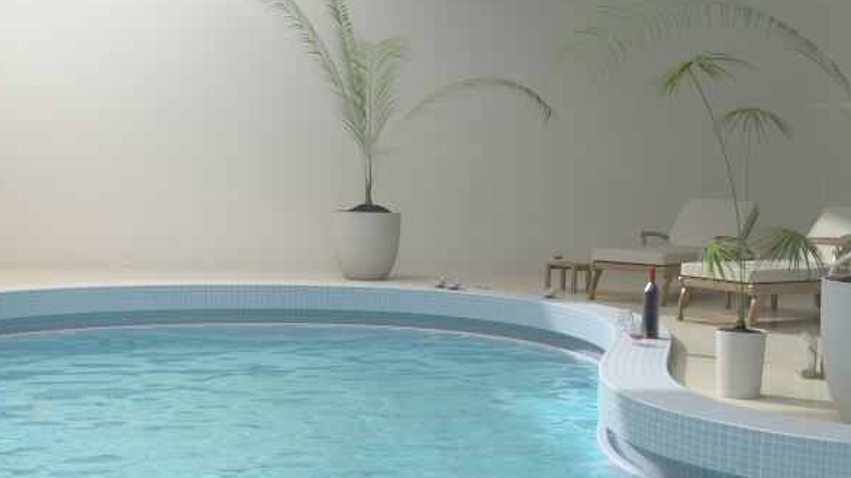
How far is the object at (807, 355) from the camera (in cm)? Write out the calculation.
Edges: (808, 333), (808, 379)
True size ≈ 25.2 cm
Size in pixels = 379 − 333 = 46 px
Focal length ≈ 1290 px
Distance = focal length × true size ÷ size in pixels = 1290 × 25.2 ÷ 46 = 706.7 cm
